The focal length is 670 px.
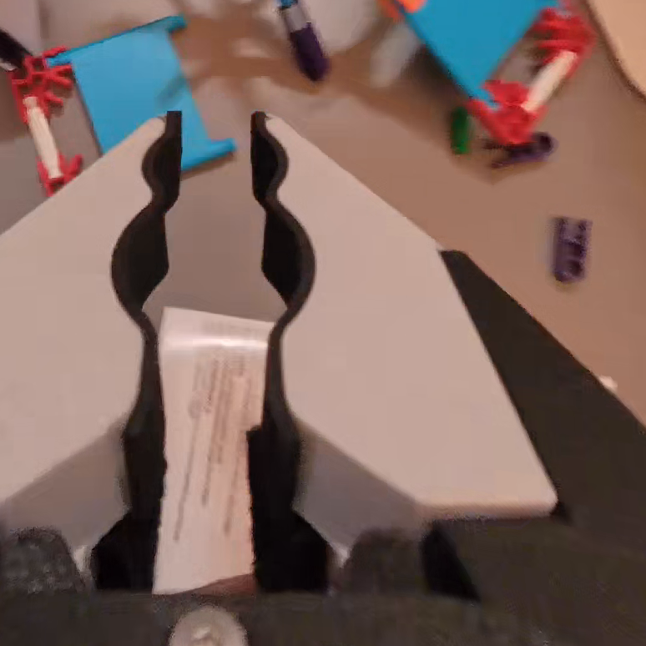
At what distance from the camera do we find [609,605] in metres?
0.067

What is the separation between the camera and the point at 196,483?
0.221m

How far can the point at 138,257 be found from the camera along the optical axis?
0.096 meters

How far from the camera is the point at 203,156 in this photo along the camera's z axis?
23.6cm

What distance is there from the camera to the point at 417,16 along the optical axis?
8.72 inches

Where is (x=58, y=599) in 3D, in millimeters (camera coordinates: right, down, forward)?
(-21, 21, 55)

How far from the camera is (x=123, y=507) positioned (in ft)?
0.258

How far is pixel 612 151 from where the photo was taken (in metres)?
0.267

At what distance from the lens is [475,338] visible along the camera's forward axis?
8.7cm

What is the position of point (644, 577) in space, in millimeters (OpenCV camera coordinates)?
(27, 20, 69)

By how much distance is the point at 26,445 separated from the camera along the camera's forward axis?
0.224ft
